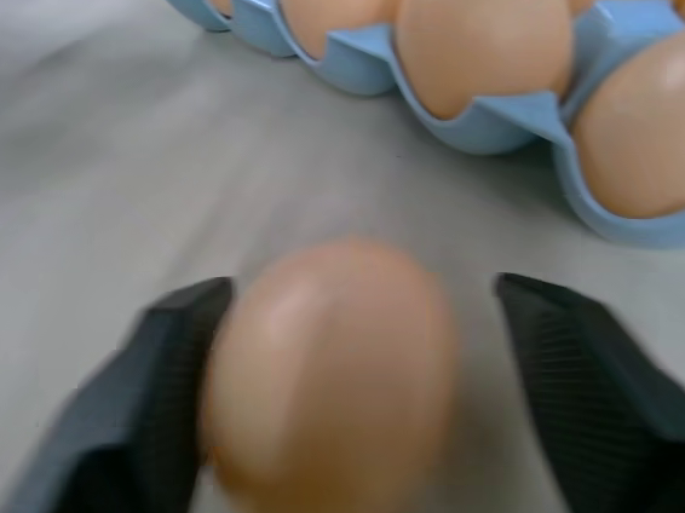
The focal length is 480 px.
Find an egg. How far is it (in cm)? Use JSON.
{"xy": [331, 373], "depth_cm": 7.0}
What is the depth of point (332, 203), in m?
0.13
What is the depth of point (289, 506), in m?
0.07
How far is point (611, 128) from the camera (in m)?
0.10
